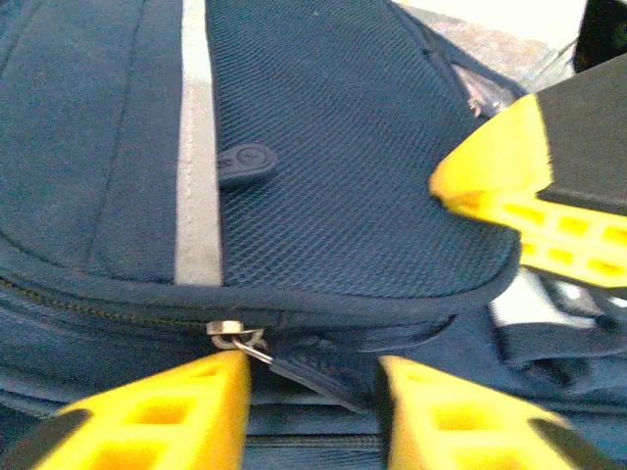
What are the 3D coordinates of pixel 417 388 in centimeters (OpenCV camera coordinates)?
(2.1, 2.9, 7.3)

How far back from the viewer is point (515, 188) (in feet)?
0.334

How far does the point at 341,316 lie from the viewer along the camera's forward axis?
9.5 centimetres

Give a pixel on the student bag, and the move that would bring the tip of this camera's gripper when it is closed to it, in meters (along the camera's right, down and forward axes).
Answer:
(333, 187), offset (0.006, -0.049, 0.021)

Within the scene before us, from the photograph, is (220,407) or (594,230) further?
(594,230)

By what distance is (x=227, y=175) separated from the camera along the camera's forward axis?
101 mm

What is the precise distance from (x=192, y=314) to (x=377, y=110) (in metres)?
0.101

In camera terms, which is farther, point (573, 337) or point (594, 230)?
point (573, 337)

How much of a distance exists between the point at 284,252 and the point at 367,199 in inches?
1.37

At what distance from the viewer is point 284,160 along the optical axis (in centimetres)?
11.5

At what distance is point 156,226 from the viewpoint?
92 mm

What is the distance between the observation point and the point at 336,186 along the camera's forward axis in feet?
0.377

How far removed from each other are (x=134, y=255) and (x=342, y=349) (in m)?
0.060

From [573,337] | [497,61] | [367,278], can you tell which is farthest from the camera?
[497,61]

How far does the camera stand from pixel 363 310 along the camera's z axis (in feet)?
0.307

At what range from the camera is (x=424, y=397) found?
0.230 feet

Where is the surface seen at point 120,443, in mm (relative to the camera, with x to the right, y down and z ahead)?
(-30, 33, 60)

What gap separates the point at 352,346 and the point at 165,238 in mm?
59
